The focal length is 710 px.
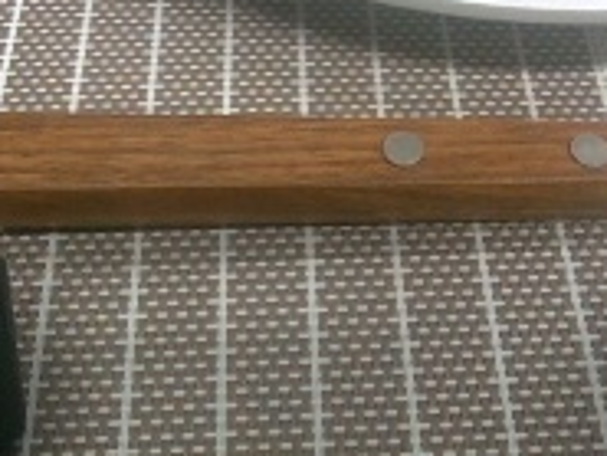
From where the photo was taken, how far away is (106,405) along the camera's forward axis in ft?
0.313

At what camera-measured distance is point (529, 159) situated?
0.335 ft

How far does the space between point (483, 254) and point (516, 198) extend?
0.010m

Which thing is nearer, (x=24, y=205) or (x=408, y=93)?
(x=24, y=205)

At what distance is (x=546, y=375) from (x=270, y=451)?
39 millimetres

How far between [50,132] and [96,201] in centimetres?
1.2

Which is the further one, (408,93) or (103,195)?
(408,93)

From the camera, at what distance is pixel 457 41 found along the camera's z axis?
0.420 ft

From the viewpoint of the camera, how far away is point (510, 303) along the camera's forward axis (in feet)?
0.339

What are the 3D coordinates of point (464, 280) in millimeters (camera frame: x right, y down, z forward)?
(24, 8, 105)

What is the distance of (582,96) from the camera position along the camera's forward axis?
0.122 metres

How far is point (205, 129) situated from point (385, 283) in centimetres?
3.4

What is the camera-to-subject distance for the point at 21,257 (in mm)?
106

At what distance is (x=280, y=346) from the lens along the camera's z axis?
100 mm

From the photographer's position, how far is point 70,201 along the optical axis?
0.100m

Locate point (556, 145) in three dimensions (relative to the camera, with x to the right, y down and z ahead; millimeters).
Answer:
(36, -12, 103)

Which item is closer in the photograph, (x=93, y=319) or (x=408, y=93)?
(x=93, y=319)

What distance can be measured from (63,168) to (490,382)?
6.6 cm

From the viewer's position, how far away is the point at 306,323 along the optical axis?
4.00 inches

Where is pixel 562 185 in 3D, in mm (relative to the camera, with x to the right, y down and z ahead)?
(37, -6, 101)
